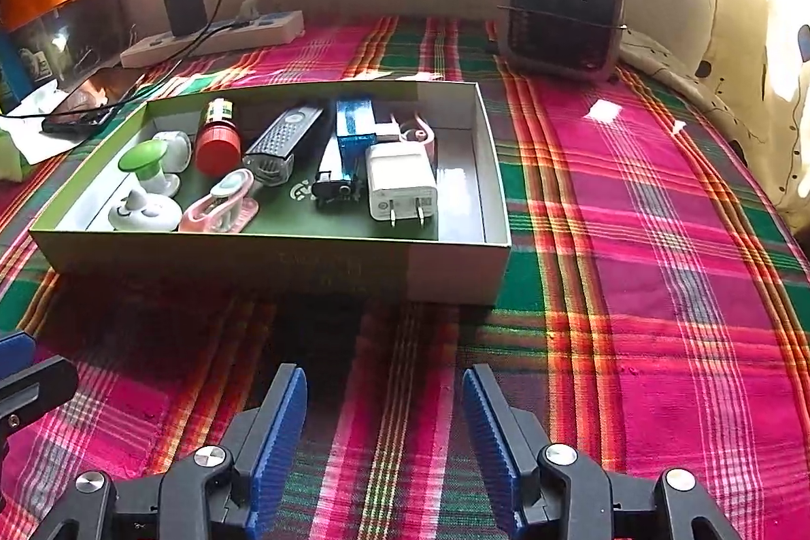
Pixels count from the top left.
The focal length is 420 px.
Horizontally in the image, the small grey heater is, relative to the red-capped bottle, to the right.
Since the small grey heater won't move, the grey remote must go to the right in the image to meet it.
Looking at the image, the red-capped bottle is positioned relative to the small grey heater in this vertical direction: down.
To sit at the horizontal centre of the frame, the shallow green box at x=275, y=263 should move right.
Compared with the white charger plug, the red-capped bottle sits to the left in the photo.
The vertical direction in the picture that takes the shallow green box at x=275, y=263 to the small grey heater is up.
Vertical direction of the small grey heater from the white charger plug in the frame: up
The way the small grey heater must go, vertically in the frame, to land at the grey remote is down.
